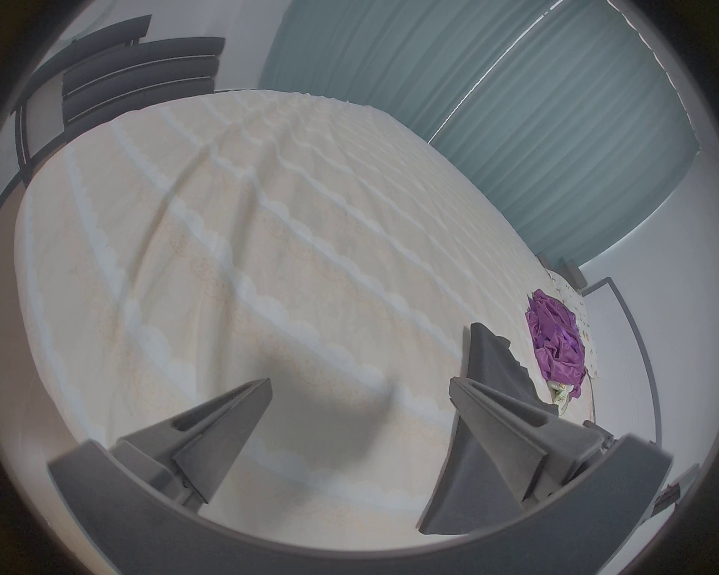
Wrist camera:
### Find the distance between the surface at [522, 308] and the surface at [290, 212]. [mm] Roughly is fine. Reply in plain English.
Estimated: 528 millimetres.

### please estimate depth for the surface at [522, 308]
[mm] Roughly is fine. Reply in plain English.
386 millimetres.

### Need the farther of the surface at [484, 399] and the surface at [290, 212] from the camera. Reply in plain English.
Looks like the surface at [290, 212].

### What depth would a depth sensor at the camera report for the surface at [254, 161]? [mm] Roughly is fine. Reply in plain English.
Somewhere near 171 millimetres.

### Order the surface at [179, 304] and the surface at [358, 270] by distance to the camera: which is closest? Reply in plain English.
The nearer one is the surface at [179, 304].

